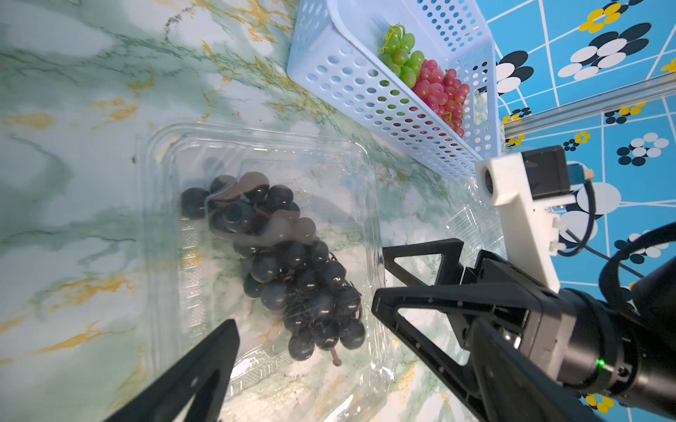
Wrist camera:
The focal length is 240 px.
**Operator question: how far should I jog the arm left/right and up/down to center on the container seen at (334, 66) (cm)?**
left: 1.2, then up: 9.1

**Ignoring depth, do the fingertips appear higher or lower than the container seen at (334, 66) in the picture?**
lower

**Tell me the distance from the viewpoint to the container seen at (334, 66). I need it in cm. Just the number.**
19.2

